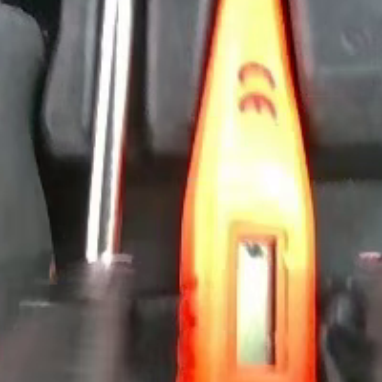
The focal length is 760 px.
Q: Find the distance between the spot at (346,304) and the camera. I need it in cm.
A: 9.7 centimetres
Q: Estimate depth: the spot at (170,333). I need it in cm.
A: 10.0 centimetres
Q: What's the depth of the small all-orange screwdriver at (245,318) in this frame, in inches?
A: 3.6 inches
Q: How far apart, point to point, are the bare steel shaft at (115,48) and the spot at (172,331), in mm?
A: 43 millimetres
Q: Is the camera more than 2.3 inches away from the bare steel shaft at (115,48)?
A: Yes
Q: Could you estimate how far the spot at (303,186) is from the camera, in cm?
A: 10.1 centimetres
